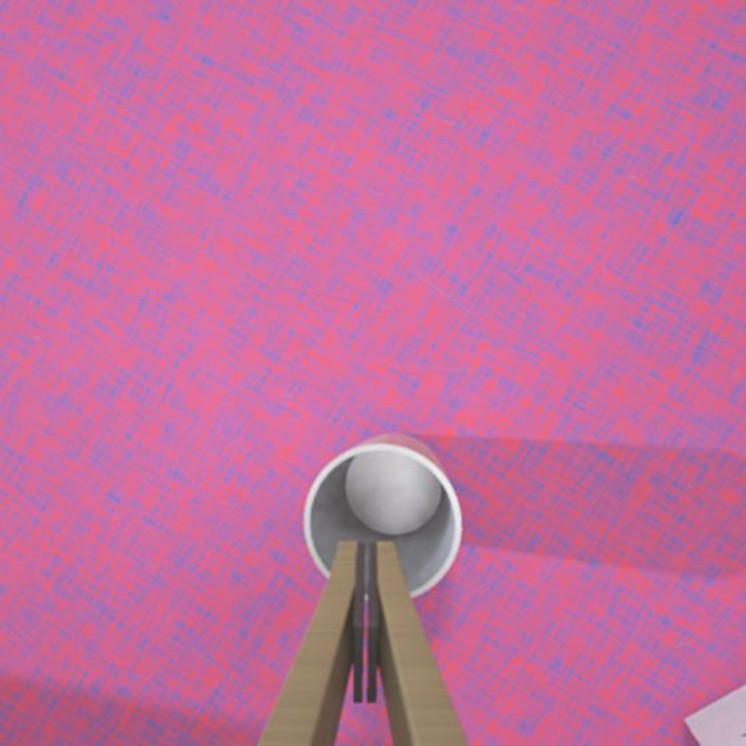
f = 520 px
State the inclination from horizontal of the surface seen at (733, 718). 90°
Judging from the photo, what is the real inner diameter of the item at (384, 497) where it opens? 1.8 inches
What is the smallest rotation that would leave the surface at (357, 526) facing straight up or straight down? 85°
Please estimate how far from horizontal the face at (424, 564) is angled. 88°
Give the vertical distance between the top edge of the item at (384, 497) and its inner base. 2.2 inches
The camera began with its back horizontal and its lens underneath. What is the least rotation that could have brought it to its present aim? 6°
